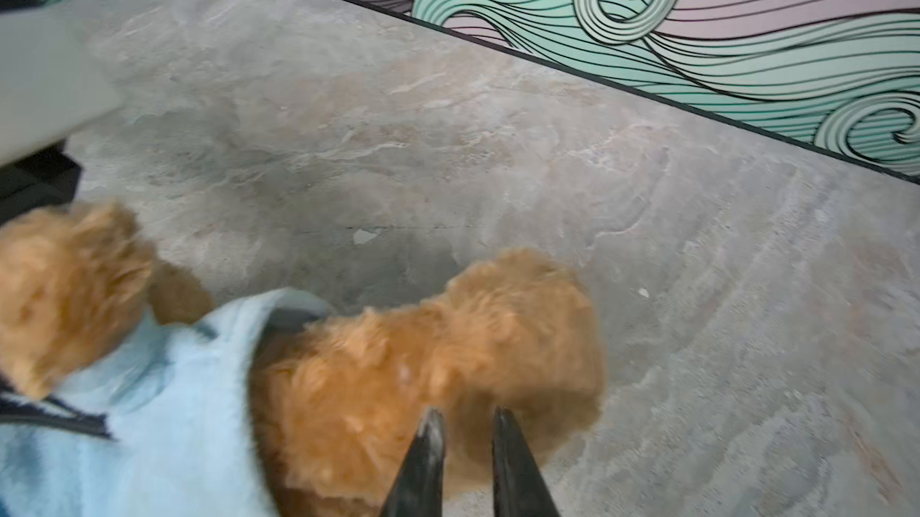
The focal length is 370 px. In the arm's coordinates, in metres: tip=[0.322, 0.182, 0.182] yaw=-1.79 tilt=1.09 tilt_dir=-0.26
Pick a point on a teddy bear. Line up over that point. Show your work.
Teddy bear: pixel (424, 369)
Going straight down, the gripper lands at: (460, 432)
Gap right in the image ≈ -0.011 m
Gap up in the image ≈ 0.015 m
Image right, in the arm's axes = (cos(yaw), sin(yaw)) = (cos(-1.79), sin(-1.79)) = (-0.217, -0.976)
Image up, in the arm's axes = (-sin(yaw), cos(yaw)) = (0.976, -0.217)
Move = gap right * image right + gap up * image up = -0.011 * (-0.217, -0.976) + 0.015 * (0.976, -0.217) = (0.017, 0.007) m
New position = tip + move = (0.322, 0.182) + (0.017, 0.007) = (0.339, 0.189) m
Distance to move = sqrt(0.017^2 + 0.007^2) = 0.018 m
Lined up before the move (within 0.02 m)? 0.018 < 0.02, so yes
